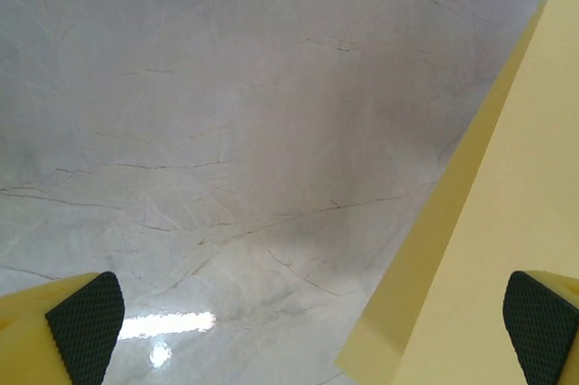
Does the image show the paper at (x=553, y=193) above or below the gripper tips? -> above
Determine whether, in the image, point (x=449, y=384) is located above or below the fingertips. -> below
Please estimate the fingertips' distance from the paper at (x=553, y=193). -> about 114 millimeters
